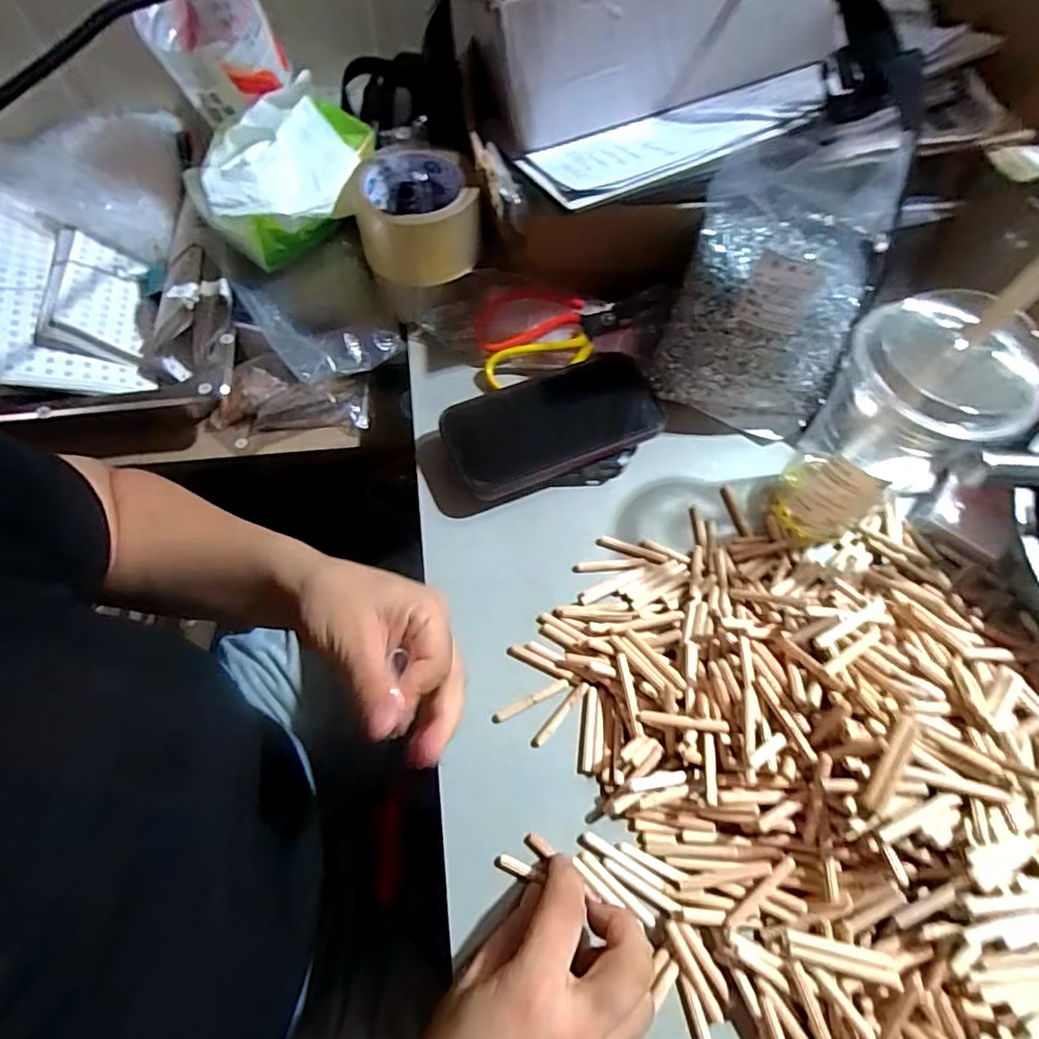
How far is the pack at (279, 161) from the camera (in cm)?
45.4
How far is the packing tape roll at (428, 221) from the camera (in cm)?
45.9
